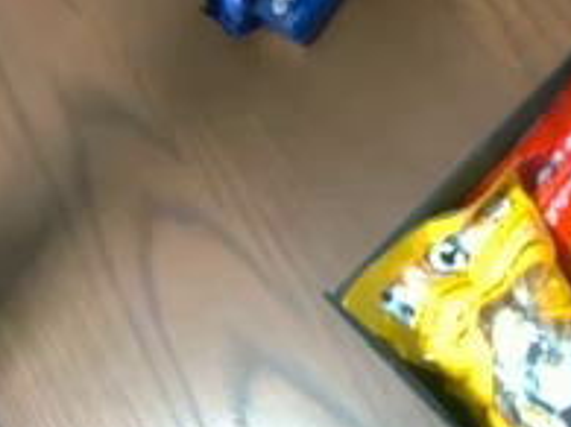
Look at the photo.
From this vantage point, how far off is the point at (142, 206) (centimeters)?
around 58.7 centimeters
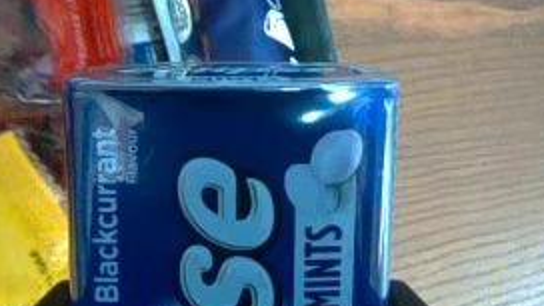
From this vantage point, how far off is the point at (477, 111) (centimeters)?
around 30.1 centimeters
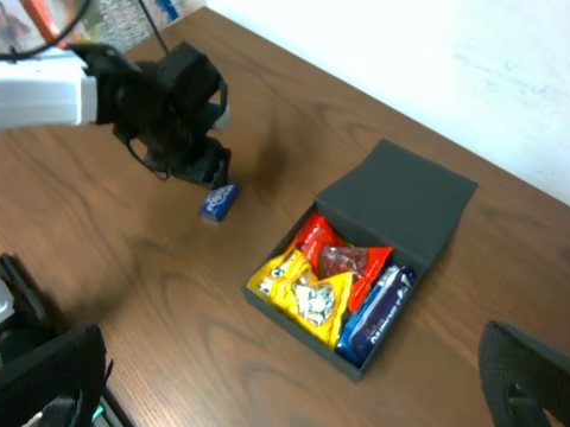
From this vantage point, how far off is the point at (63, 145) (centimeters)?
around 83.5 centimeters
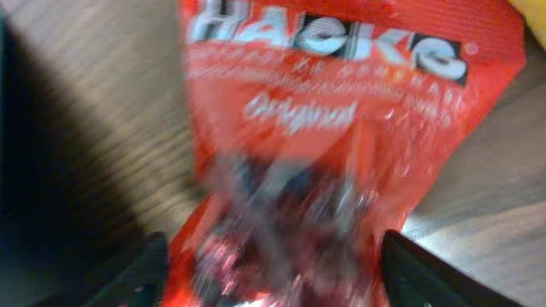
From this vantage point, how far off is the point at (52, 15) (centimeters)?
around 14.1 centimeters
